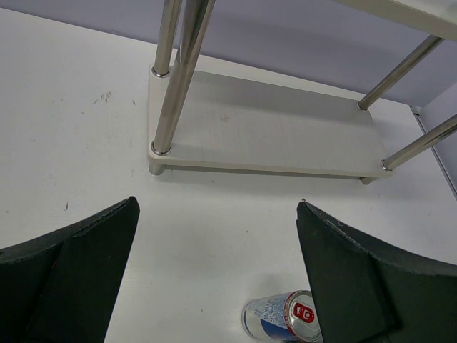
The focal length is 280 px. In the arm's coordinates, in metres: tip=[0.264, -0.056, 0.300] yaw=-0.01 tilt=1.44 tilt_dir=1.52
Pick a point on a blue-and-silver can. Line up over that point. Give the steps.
Blue-and-silver can: at (281, 317)
Spot straight below the gripper: (151, 289)
Gap right in the picture ≈ 0.134 m
Gap up in the picture ≈ -0.037 m
Picture right, in the arm's axes = (cos(yaw), sin(yaw)) = (cos(-0.01), sin(-0.01)) = (1.000, -0.010)
Picture up, in the arm's axes = (-sin(yaw), cos(yaw)) = (0.010, 1.000)
Move = gap right × picture right + gap up × picture up = 0.134 × (1.000, -0.010) + (-0.037) × (0.010, 1.000) = (0.134, -0.038) m
Goal = tip + move = (0.264, -0.056) + (0.134, -0.038) = (0.398, -0.094) m
Length of the move = √(0.134² + (-0.038)²) = 0.139 m
Lined up before moving (within 0.02 m)? 0.139 ≥ 0.02, so no
